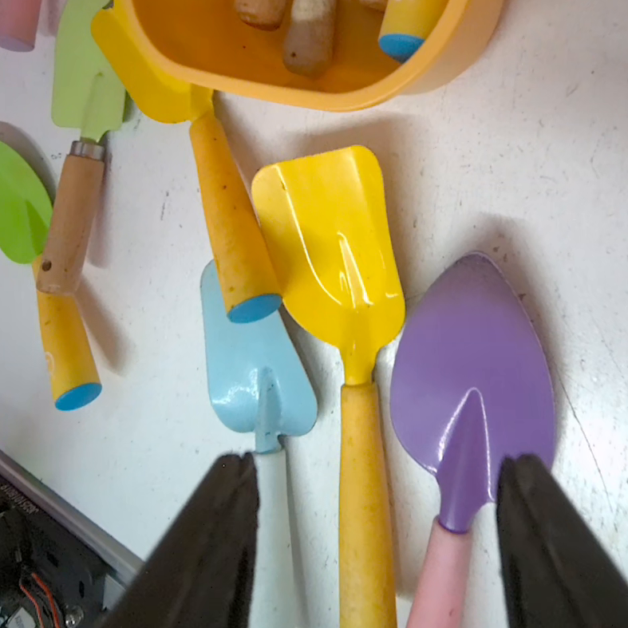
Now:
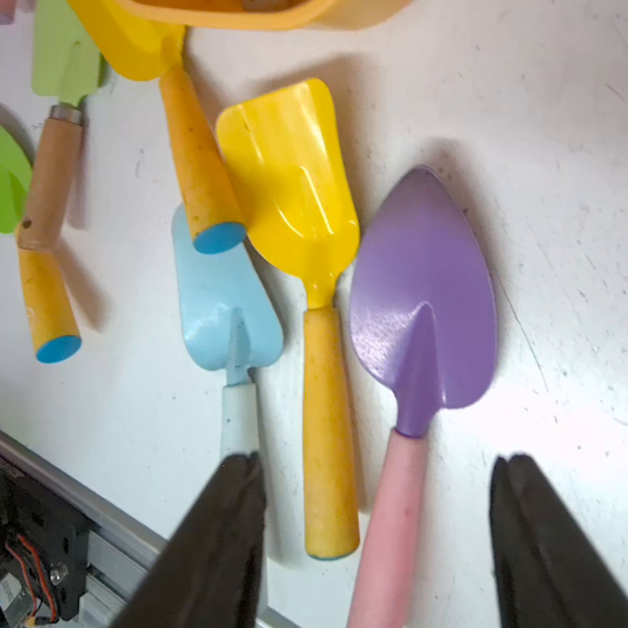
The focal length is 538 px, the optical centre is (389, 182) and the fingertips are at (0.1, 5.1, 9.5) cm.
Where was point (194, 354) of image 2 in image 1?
[221, 414]
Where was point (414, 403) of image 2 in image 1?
[460, 496]
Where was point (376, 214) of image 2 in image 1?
[424, 293]
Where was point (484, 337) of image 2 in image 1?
[539, 433]
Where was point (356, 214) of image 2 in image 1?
[401, 287]
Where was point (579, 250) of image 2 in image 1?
out of view
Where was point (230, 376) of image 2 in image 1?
[259, 441]
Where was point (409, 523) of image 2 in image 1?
[452, 624]
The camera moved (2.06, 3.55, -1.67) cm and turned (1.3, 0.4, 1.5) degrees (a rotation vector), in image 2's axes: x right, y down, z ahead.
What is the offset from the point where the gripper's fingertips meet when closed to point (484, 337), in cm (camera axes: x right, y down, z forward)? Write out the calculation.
In image 1: (539, 433)
Lens distortion: small
Corrected for the turn = (539, 433) rotated by (-1.3, -0.4, -1.5) degrees = (543, 443)
Shift in y = 443 - 337 = 106 px
Pixels from centre = 443 - 182 = 261 px
Depth = (focal length * move down - pixels from centre * move ahead) / shift = (538 * 3.55 - 261 * (-1.67)) / 106 = (1909.9 - (-435.87)) / 106 = 2345.77 / 106 = 22.1 cm
Right of the camera ≈ 3.9 cm
Down from the camera ≈ 6.0 cm
From the fingertips = (right, down, depth) - fingertips = (3.9, 6.0, 22.1) - (0.1, 5.1, 9.5) = (3.8, 0.9, 12.6) cm
Between the fingers? no
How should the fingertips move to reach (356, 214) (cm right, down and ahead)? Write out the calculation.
In image 1: (401, 287)
Lens distortion: small
Corrected for the turn = (401, 287) rotated by (-1.3, -0.4, -1.5) degrees = (400, 299)
Shift in y = 299 - 214 = 85 px
Pixels from centre = 299 - 182 = 117 px
Depth = (focal length * move down - pixels from centre * move ahead) / shift = (538 * 3.55 - 117 * (-1.67)) / 85 = (1909.9 - (-195.39)) / 85 = 2105.29 / 85 = 24.8 cm
Right of the camera = (x - centre x) * depth / focal length = (356 - 389) * 24.8 / 538 = -1.5 cm
Down from the camera = (y - centre y) * depth / focal length = (214 - 182) * 24.8 / 538 = 1.5 cm
From the fingertips = (right, down, depth) - fingertips = (-1.5, 1.5, 24.8) - (0.1, 5.1, 9.5) = (-1.6, -3.6, 15.3) cm
Between the fingers? no
